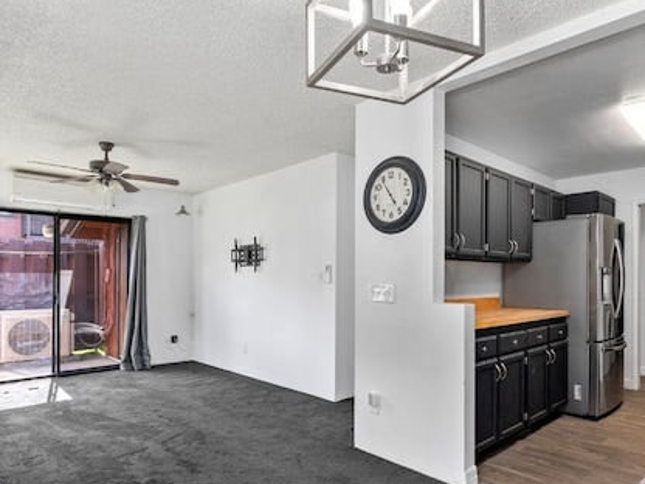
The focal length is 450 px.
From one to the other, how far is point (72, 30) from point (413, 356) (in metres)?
2.66

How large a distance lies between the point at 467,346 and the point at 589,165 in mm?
3422

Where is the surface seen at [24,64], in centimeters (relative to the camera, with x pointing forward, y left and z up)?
(273, 180, 106)

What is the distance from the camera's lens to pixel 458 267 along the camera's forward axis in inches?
164

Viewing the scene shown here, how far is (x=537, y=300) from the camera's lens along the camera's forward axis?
4.33 m

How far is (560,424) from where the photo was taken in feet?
12.3

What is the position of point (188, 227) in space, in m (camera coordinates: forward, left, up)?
(6.80, 2.05, 0.20)

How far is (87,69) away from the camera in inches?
110

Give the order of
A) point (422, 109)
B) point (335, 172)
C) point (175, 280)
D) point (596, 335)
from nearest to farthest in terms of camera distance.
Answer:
1. point (422, 109)
2. point (596, 335)
3. point (335, 172)
4. point (175, 280)

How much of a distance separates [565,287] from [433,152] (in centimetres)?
223

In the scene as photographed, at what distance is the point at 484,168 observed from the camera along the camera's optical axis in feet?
12.1

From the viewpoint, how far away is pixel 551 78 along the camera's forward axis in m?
2.94

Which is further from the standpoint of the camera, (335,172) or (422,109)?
(335,172)

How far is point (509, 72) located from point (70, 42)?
2531mm

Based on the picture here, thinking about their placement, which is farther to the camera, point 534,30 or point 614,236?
point 614,236

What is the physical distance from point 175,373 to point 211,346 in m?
0.68

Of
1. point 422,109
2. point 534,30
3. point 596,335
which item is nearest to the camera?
point 534,30

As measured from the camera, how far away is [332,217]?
467 centimetres

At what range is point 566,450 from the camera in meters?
3.16

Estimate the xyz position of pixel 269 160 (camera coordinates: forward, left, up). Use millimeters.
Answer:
(4940, 590, 865)

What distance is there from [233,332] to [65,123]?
127 inches

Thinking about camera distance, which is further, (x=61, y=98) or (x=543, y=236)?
(x=543, y=236)

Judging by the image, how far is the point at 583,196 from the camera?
4.83 meters
